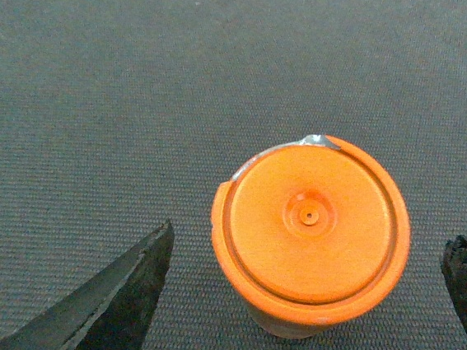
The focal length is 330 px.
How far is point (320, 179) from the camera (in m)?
0.079
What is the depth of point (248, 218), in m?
0.075
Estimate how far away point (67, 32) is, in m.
0.241
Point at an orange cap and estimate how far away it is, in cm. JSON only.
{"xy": [311, 223], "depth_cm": 7.4}
